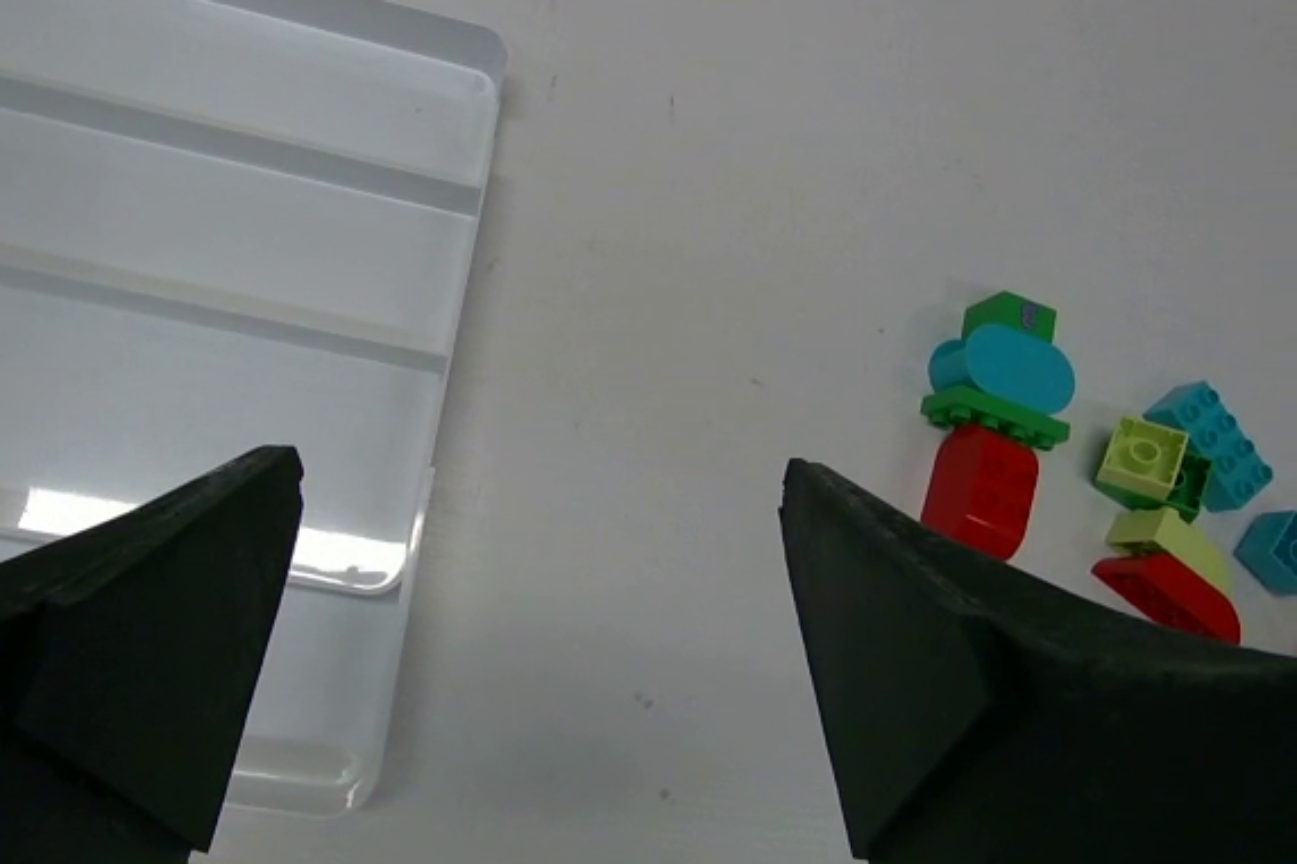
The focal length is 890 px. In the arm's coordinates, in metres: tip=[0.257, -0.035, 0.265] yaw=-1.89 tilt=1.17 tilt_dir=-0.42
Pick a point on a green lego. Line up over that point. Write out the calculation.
Green lego: pixel (958, 407)
Where the gripper would land: (425, 568)
Gap right in the image ≈ 0.251 m
Gap up in the image ≈ 0.082 m
Image right, in the arm's axes = (cos(yaw), sin(yaw)) = (cos(-1.89), sin(-1.89)) = (-0.314, -0.949)
Image up, in the arm's axes = (-sin(yaw), cos(yaw)) = (0.949, -0.314)
Move = gap right × image right + gap up × image up = 0.251 × (-0.314, -0.949) + 0.082 × (0.949, -0.314) = (-0.001, -0.264) m
Goal = tip + move = (0.257, -0.035) + (-0.001, -0.264) = (0.256, -0.299) m
Distance to move = √((-0.001)² + (-0.264)²) = 0.264 m
Lined up before the move (within 0.02 m)? 0.264 ≥ 0.02, so no
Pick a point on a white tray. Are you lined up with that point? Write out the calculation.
White tray: pixel (166, 187)
Where the gripper would land: (425, 568)
Gap right in the image ≈ -0.126 m
Gap up in the image ≈ 0.164 m
Image right, in the arm's axes = (cos(yaw), sin(yaw)) = (cos(-1.89), sin(-1.89)) = (-0.314, -0.949)
Image up, in the arm's axes = (-sin(yaw), cos(yaw)) = (0.949, -0.314)
Move = gap right × image right + gap up × image up = -0.126 × (-0.314, -0.949) + 0.164 × (0.949, -0.314) = (0.195, 0.068) m
Goal = tip + move = (0.257, -0.035) + (0.195, 0.068) = (0.452, 0.033) m
Distance to move = √(0.195² + 0.068²) = 0.207 m
Lined up (within 0.02 m)? 0.207 ≥ 0.02, so no
